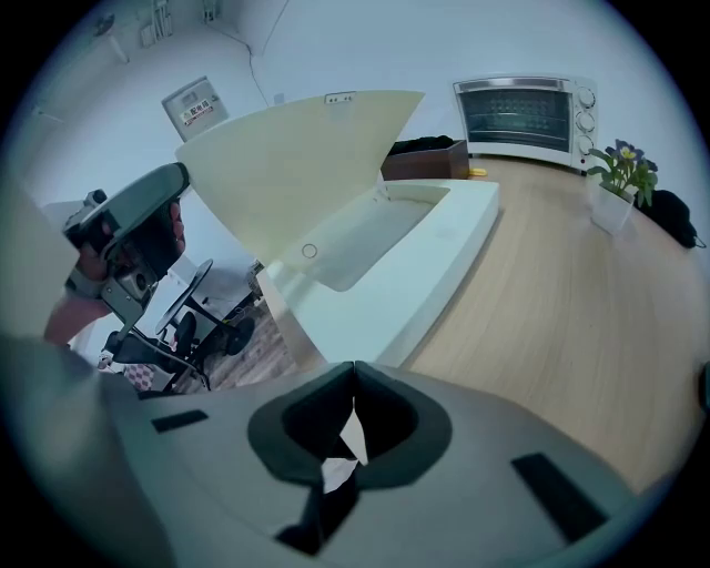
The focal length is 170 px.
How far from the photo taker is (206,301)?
1484mm

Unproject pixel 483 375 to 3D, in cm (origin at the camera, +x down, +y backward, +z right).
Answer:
(7.8, -10.6, 10.7)

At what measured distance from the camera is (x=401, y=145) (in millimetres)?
353

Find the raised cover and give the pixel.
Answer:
(300, 165)

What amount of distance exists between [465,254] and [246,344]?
1846 mm

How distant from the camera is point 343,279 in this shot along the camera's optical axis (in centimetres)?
24.8

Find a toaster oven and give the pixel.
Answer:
[521, 111]

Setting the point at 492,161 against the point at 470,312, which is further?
the point at 492,161

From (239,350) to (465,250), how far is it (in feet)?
6.233

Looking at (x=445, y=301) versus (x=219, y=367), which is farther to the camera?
(x=219, y=367)

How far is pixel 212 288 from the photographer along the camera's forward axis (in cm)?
148.6

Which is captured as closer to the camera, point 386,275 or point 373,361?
point 373,361

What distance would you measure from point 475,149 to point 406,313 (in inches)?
24.75

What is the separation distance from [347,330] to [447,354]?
0.304 feet

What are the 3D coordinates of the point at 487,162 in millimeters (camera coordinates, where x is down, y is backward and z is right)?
(-364, -364, 411)

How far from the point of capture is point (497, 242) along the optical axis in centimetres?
18.4

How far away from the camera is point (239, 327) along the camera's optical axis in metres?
1.583

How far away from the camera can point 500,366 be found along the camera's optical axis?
103 millimetres

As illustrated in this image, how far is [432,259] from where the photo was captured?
13.8cm
